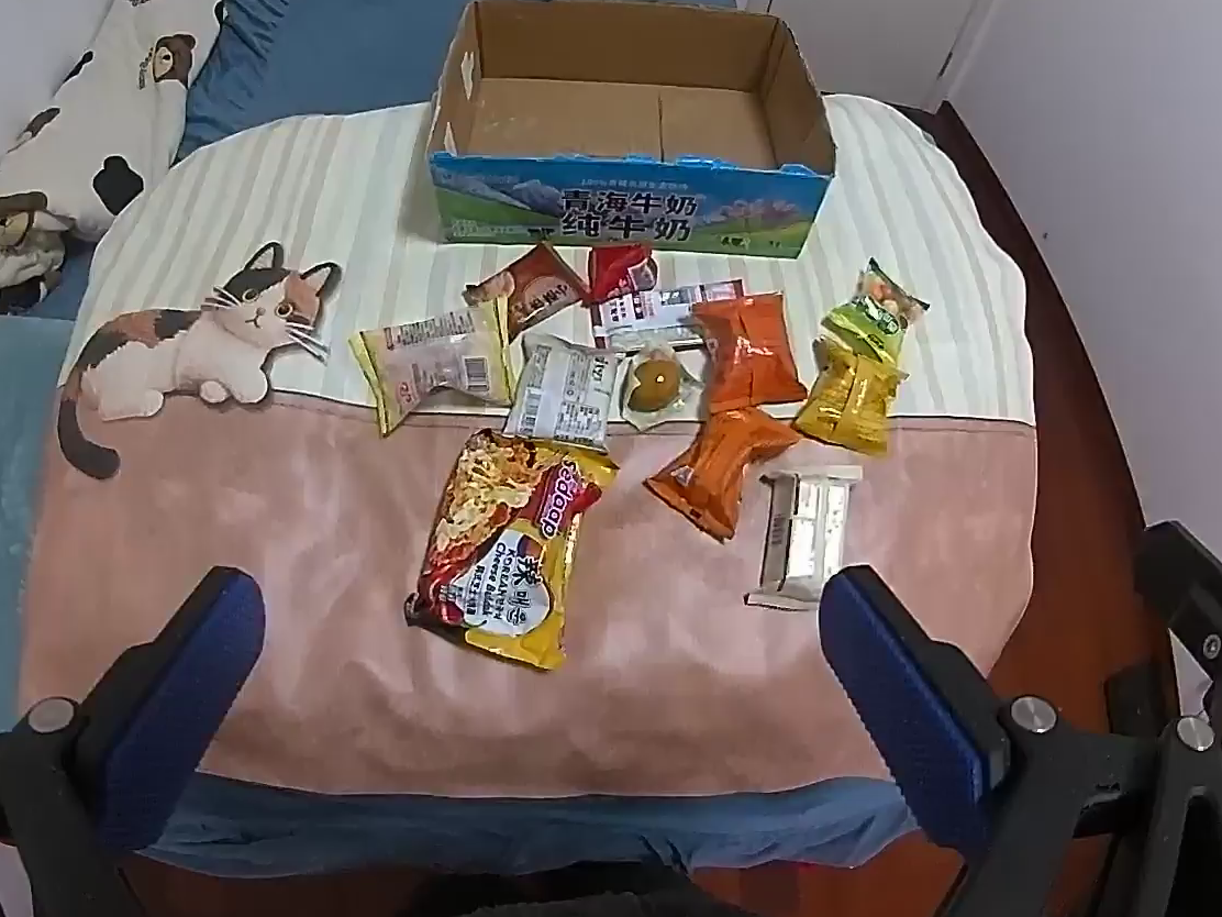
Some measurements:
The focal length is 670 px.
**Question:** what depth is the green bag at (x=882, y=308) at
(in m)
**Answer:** 0.462

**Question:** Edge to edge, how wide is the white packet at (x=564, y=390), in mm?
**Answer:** 63

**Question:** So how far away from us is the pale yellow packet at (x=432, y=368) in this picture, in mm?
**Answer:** 458

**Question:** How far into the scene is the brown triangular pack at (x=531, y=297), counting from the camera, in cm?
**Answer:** 48.5

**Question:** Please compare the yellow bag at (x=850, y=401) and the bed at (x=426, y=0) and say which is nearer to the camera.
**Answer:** yellow bag

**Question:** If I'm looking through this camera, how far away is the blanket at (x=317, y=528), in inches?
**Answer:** 16.2

